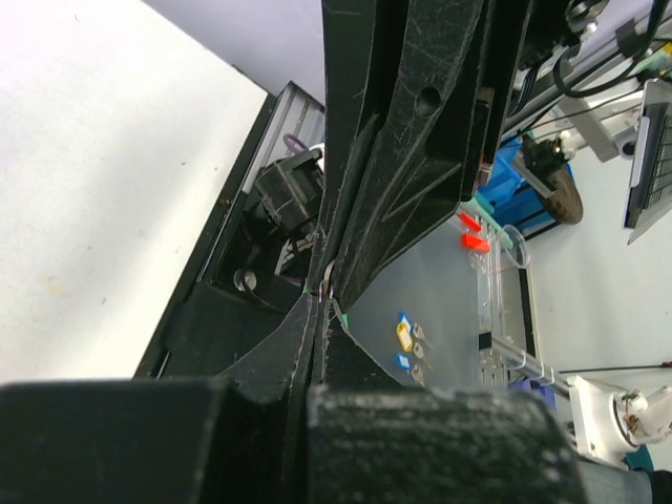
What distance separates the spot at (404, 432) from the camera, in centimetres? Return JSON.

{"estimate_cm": 3.1}

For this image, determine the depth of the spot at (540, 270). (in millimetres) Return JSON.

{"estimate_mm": 2443}

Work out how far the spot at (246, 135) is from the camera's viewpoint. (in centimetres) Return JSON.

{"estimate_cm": 60.6}

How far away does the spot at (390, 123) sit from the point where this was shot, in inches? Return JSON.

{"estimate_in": 5.4}

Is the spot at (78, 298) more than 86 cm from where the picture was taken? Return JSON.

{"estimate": false}

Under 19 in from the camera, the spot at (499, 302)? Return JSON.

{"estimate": false}

